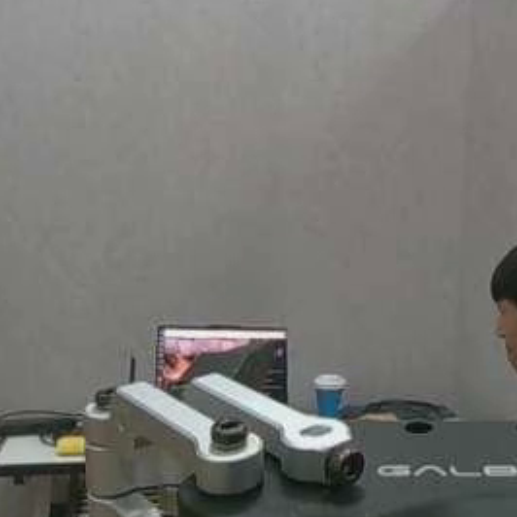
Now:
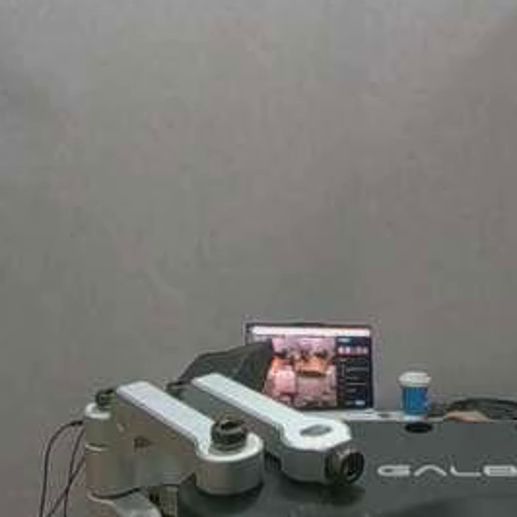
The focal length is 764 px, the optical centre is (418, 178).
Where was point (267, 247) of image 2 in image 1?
[180, 248]
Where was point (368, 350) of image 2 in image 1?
[283, 353]
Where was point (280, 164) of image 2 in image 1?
[196, 163]
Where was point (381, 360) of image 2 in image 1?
[295, 363]
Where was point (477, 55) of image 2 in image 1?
[398, 58]
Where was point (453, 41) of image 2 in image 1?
[375, 44]
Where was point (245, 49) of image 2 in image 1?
[162, 44]
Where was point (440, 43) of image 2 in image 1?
[362, 45]
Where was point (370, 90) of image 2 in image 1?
[290, 90]
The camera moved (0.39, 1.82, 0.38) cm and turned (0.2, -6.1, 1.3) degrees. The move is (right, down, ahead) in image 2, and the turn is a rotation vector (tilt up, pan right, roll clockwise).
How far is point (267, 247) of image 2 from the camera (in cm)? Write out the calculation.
Same point in image 1: (180, 248)
Lens distortion: small
Corrected for the turn = (180, 248) rotated by (-0.2, 6.1, -1.3) degrees = (268, 253)
Disparity in y = 253 − 247 = 6 px, too small to triangulate
Depth ≈ 225.2 cm
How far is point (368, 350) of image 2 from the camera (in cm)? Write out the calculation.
Same point in image 1: (283, 353)
Lens distortion: small
Corrected for the turn = (283, 353) rotated by (-0.2, 6.1, -1.3) degrees = (370, 356)
Disparity in y = 356 − 350 = 6 px, too small to triangulate
Depth ≈ 212.5 cm
